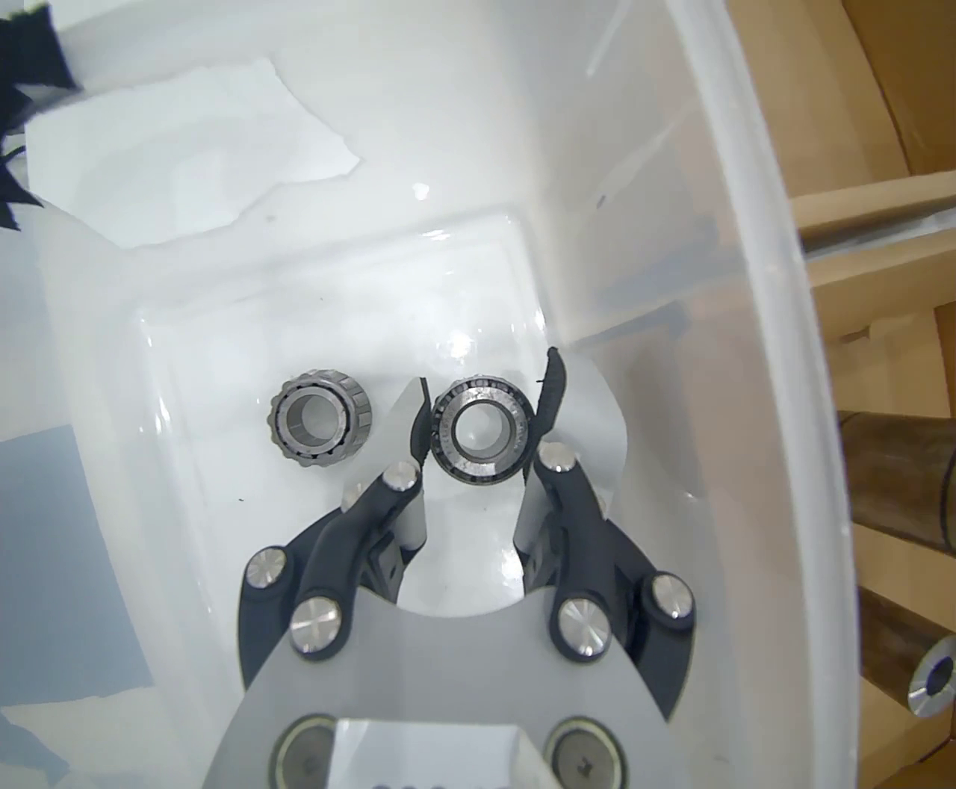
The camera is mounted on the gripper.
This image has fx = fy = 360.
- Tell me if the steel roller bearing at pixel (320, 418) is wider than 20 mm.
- Yep
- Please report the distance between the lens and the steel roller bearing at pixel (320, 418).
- About 143 mm
